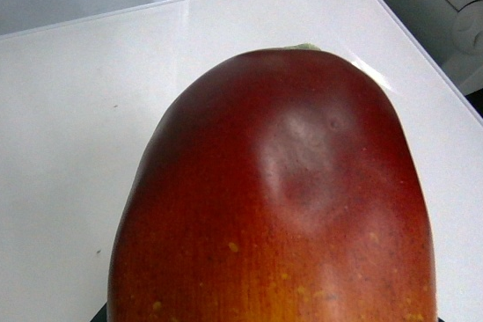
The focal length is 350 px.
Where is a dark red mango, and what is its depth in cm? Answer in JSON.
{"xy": [273, 268], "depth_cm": 5.8}
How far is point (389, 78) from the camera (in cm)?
21.2
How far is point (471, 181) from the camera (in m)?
0.207
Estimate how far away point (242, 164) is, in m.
0.063
